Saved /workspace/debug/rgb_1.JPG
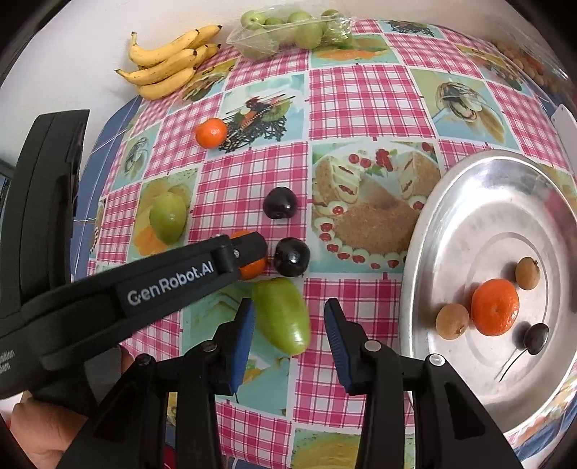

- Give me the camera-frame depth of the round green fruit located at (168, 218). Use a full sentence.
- In this image, the depth of the round green fruit located at (168, 218) is roughly 19.1 centimeters.
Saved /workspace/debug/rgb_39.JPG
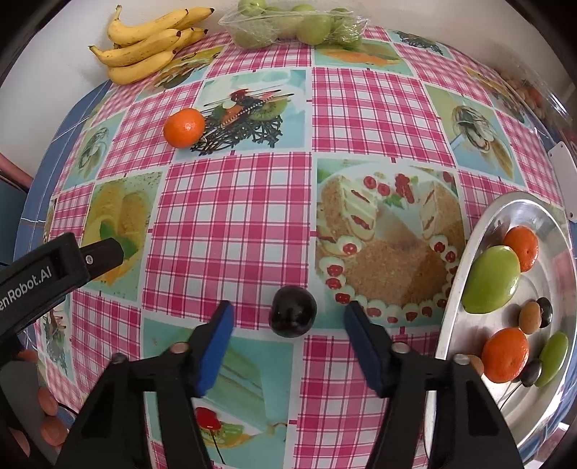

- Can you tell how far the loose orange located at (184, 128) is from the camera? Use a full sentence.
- Measured from the camera, the loose orange located at (184, 128) is 14.2 centimeters away.
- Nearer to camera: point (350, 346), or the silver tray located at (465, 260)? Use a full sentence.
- Of point (350, 346) and the silver tray located at (465, 260), nearest the camera position is the silver tray located at (465, 260).
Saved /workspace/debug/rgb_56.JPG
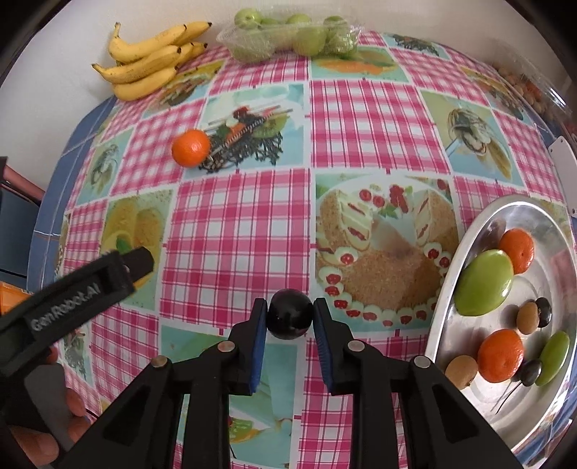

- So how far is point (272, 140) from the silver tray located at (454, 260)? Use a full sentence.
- The straight-line distance between point (272, 140) and the silver tray located at (454, 260) is 16.9 centimeters.
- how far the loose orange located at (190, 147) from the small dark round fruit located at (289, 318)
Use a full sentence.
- The direct distance between the loose orange located at (190, 147) and the small dark round fruit located at (289, 318) works out to 15.7 centimeters.
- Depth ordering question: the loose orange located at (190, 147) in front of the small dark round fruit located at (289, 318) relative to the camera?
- No.
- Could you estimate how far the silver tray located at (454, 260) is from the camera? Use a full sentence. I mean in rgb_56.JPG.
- The estimated depth of the silver tray located at (454, 260) from the camera is 10.0 centimeters.
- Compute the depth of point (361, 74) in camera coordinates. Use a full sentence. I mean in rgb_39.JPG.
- Point (361, 74) has a depth from the camera of 16.8 centimeters.
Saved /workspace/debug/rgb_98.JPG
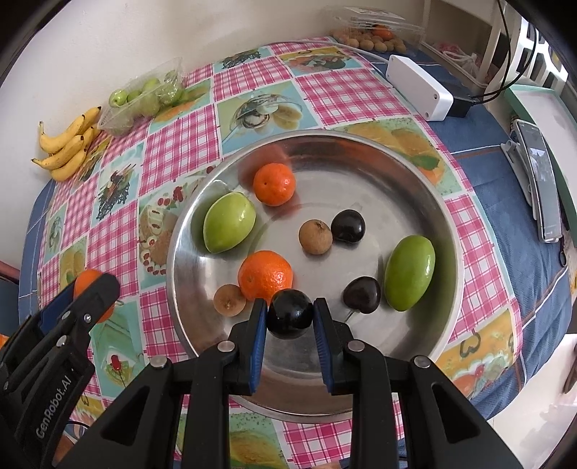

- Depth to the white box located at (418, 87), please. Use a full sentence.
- Along the camera's viewing axis, the white box located at (418, 87) is 18.8 centimeters out.
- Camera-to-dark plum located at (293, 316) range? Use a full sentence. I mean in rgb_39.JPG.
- The depth of the dark plum located at (293, 316) is 10.6 centimeters.
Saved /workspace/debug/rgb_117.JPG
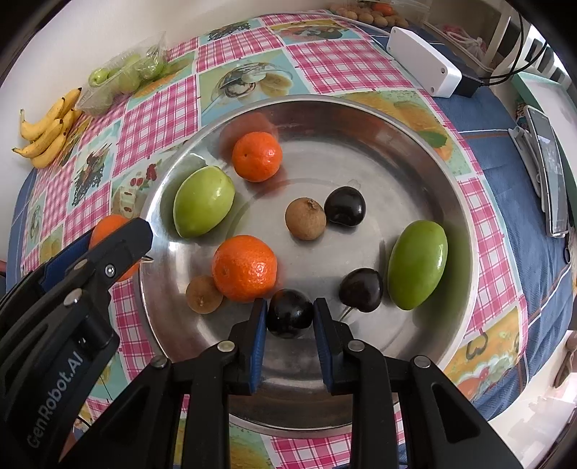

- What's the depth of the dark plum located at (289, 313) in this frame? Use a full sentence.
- The range from the camera to the dark plum located at (289, 313) is 10.6 centimeters.
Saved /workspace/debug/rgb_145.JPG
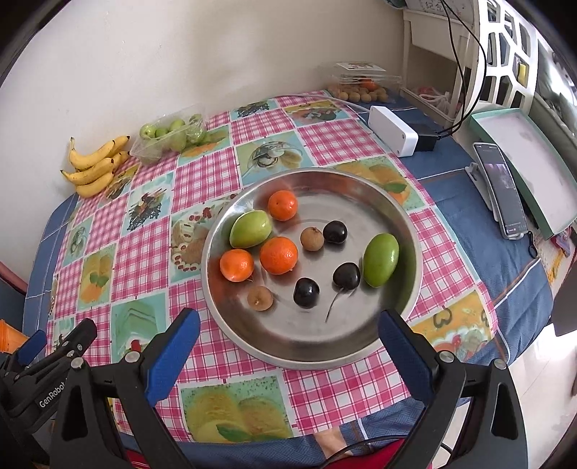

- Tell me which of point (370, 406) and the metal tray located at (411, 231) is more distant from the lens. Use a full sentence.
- Of point (370, 406) and the metal tray located at (411, 231), the one with the larger depth is the metal tray located at (411, 231).
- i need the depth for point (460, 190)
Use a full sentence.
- From where the picture was taken, point (460, 190) is about 26.5 centimeters away.
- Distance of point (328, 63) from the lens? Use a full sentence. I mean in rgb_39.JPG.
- Point (328, 63) lies at roughly 17.5 centimeters from the camera.
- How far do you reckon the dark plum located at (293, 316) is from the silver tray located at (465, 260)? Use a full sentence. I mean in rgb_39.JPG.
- The silver tray located at (465, 260) lies at a distance from the dark plum located at (293, 316) of about 9.8 centimeters.
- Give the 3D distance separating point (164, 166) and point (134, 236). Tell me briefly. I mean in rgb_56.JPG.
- Straight-line distance, point (164, 166) to point (134, 236): 8.0 centimeters.
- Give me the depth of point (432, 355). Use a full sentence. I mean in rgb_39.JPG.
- The distance from the camera to point (432, 355) is 10.9 centimeters.
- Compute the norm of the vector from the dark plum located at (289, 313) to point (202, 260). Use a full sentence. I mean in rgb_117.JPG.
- The actual distance between the dark plum located at (289, 313) and point (202, 260) is close to 8.4 centimeters.
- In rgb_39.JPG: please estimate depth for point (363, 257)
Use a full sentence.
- Looking through the camera, point (363, 257) is about 13.1 centimeters away.
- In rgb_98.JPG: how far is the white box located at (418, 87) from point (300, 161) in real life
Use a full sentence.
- The white box located at (418, 87) lies at a distance from point (300, 161) of about 19.8 centimeters.
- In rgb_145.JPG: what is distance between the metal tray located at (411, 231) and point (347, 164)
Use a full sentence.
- The real-world distance between the metal tray located at (411, 231) and point (347, 164) is approximately 15.8 centimeters.
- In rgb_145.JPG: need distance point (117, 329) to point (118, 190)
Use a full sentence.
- The distance from point (117, 329) to point (118, 190) is 32.8 centimeters.
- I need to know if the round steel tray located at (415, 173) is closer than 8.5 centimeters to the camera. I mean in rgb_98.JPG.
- No.
